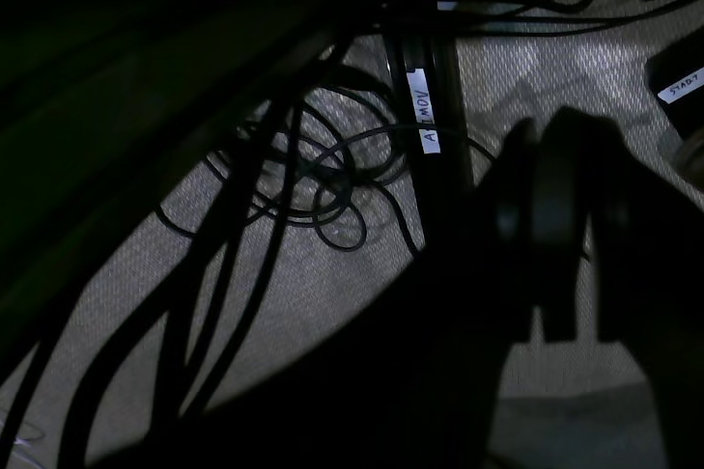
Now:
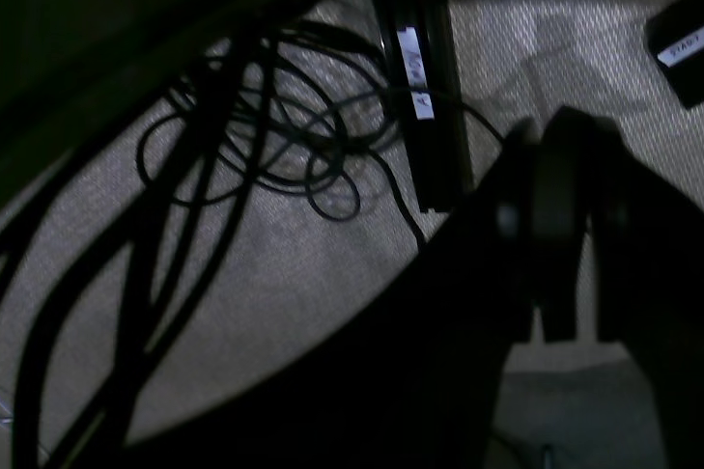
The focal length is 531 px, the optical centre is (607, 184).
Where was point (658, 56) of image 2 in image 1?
[658, 94]
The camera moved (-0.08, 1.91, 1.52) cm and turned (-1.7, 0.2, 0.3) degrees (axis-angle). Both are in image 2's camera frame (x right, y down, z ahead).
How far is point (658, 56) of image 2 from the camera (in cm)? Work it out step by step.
Match in image 1: (658, 94)
Lens distortion: small
Corrected for the turn = (658, 94) rotated by (1.7, -0.2, -0.3) degrees = (656, 77)
Parallax in y = 77 - 56 = 21 px
Pixels from centre = 77 - 184 = -107 px
Depth = (focal length * move down - pixels from centre * move ahead) / parallax = (531 * 1.91 - (-107) * 1.52) / 21 = (1014.21 - (-162.64)) / 21 = 1176.85 / 21 = 56.0 cm
